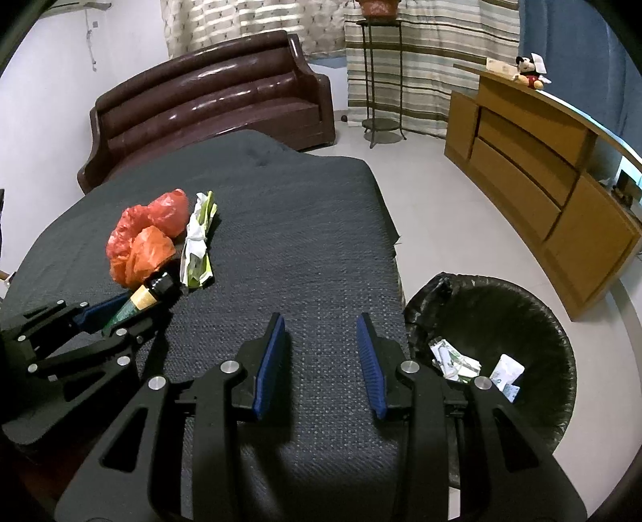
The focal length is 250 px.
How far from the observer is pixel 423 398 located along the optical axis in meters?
0.061

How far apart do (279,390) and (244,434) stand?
3.0 centimetres

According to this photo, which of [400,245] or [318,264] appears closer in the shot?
[318,264]

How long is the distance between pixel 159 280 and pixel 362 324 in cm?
13.0

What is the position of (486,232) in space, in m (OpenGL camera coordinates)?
(0.751, 0.127, -0.941)

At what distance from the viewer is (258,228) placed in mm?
190

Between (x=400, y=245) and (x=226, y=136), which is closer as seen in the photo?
(x=226, y=136)

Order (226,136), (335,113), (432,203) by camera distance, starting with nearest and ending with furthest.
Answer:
(226,136) < (432,203) < (335,113)

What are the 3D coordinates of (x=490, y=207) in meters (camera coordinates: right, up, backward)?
(0.879, 0.274, -1.048)

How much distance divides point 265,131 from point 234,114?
34.6cm

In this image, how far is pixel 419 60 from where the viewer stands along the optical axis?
123.4 centimetres

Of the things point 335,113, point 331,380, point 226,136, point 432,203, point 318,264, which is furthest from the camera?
point 335,113

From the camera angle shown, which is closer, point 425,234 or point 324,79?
point 425,234

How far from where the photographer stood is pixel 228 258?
171 millimetres

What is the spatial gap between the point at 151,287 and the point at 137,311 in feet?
0.062

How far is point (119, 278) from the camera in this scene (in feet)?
0.459

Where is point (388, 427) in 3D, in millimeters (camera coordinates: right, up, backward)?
(30, -75, -90)

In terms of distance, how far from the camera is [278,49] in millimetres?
1413

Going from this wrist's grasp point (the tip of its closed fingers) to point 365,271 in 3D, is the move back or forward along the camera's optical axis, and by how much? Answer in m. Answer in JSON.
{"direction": "forward", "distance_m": 0.021}

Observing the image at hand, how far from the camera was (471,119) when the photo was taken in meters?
0.992

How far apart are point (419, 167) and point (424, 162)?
89 mm

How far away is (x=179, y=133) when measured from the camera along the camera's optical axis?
4.561 ft

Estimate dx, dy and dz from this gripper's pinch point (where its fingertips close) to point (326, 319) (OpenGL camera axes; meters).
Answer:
(0.002, 0.005, -0.003)

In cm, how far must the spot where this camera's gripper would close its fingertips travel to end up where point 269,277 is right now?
5.0

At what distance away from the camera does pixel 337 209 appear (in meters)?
0.195

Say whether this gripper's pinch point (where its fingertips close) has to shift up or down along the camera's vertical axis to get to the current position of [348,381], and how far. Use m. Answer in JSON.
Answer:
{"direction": "down", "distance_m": 0.021}

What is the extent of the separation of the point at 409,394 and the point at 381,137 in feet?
6.022
